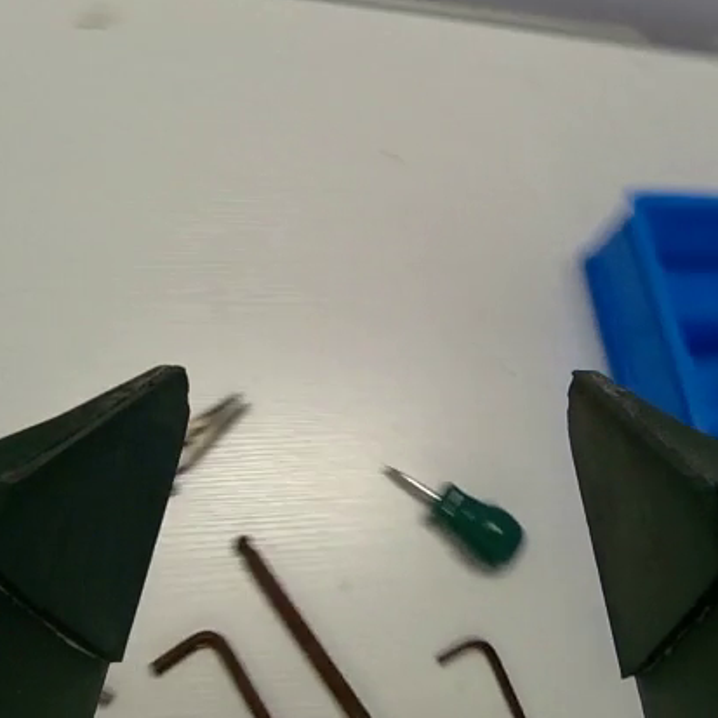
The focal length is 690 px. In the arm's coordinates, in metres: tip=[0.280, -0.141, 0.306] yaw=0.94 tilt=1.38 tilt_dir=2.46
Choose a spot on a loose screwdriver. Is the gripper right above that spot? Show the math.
Loose screwdriver: at (468, 522)
Going straight down, the gripper lands at: (259, 559)
Gap right in the image: about 0.123 m
Gap up in the image: about 0.024 m
Image right, in the arm's axes = (cos(yaw), sin(yaw)) = (cos(0.94), sin(0.94)) = (0.590, 0.808)
Image up, in the arm's axes = (-sin(yaw), cos(yaw)) = (-0.808, 0.590)
Move = gap right * image right + gap up * image up = 0.123 * (0.590, 0.808) + 0.024 * (-0.808, 0.590) = (0.053, 0.114) m
Goal = tip + move = (0.280, -0.141) + (0.053, 0.114) = (0.333, -0.027) m
Length of the move = sqrt(0.053^2 + 0.114^2) = 0.126 m
Lined up (within 0.02 m)? 0.126 >= 0.02, so no
